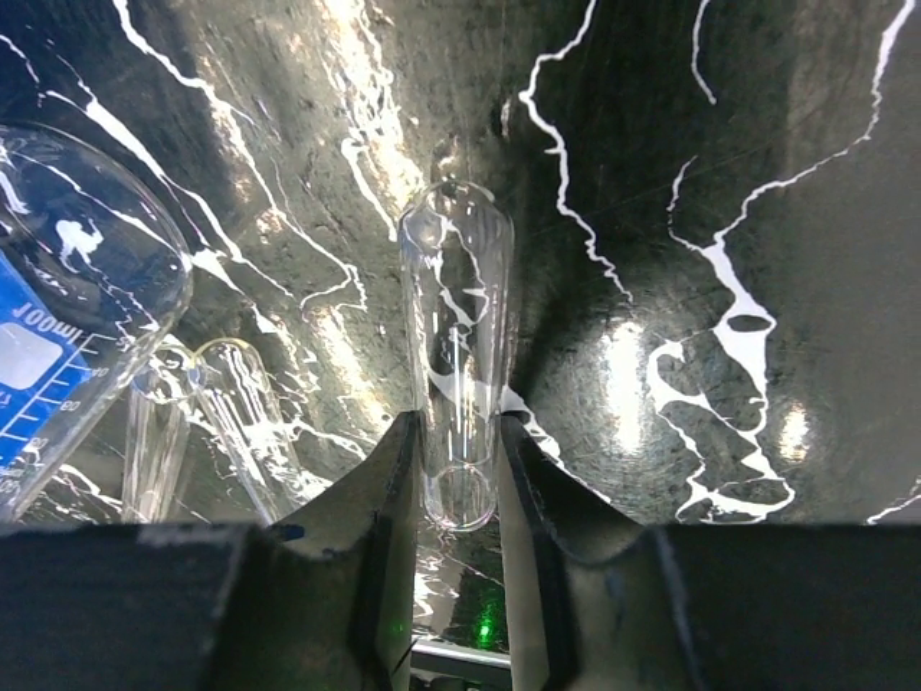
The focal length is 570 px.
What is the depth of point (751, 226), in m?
0.093
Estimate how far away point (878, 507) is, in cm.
14.1
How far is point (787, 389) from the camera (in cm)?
11.8
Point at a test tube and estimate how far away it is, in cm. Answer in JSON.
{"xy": [455, 236], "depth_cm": 10.4}
